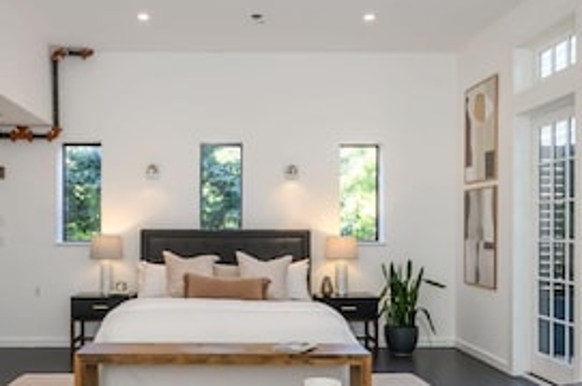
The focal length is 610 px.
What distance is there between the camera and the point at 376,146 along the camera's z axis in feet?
23.2

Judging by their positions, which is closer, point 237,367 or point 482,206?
point 237,367

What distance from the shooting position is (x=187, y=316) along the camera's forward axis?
4.60 meters

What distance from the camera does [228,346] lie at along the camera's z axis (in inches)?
169

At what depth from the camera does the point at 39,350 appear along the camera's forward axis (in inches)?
243

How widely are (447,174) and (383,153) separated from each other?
2.50ft

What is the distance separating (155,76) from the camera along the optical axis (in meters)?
6.84

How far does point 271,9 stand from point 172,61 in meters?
1.66

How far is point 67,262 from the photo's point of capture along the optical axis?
21.5 feet

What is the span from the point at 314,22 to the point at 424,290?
124 inches

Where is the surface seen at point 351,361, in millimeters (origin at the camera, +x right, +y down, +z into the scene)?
(397, 1159, 4082)

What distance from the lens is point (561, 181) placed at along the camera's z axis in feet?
16.7

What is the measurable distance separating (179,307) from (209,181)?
7.80ft

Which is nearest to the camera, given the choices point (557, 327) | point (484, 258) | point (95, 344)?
point (95, 344)

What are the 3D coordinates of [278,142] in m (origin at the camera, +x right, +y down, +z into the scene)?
(-0.17, -0.54, 6.92)

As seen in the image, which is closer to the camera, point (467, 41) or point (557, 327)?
point (557, 327)

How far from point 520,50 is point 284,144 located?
2516mm

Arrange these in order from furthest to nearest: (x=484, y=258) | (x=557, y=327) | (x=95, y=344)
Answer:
(x=484, y=258) → (x=557, y=327) → (x=95, y=344)

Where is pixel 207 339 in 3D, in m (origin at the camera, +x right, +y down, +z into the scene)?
(-0.66, 1.14, 4.54)

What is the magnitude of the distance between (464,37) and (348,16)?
145cm

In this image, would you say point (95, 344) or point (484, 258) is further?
point (484, 258)

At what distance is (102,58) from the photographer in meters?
6.78

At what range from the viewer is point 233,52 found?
6.92 m
